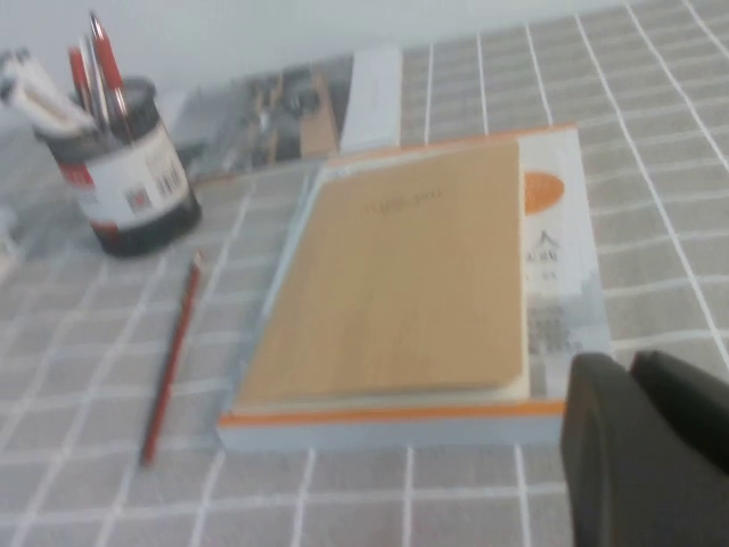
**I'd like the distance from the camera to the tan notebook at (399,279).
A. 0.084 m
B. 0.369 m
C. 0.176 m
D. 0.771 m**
B

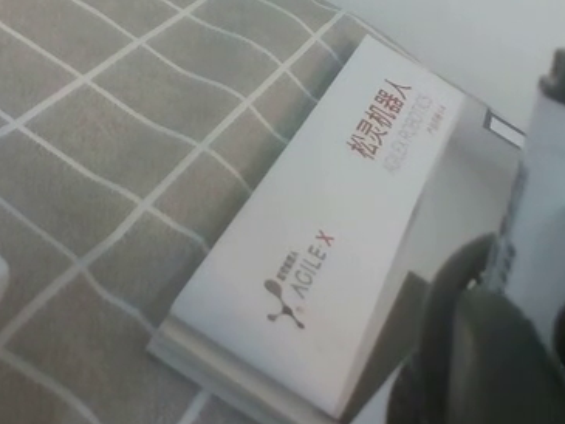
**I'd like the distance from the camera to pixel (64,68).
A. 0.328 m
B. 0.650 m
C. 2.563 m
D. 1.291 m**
A

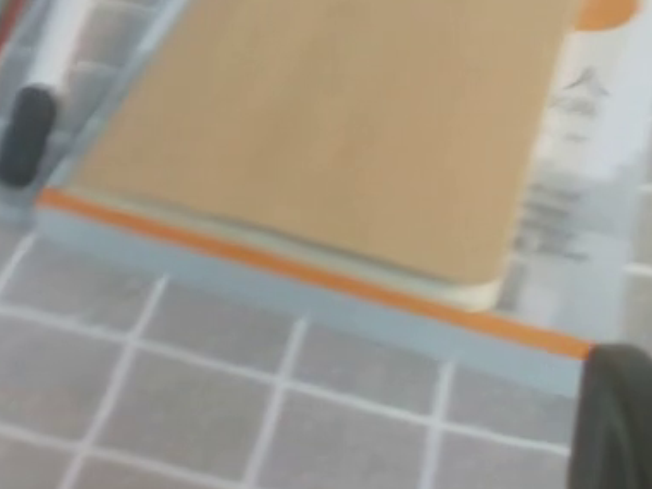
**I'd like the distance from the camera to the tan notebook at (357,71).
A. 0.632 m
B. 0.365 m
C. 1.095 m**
B

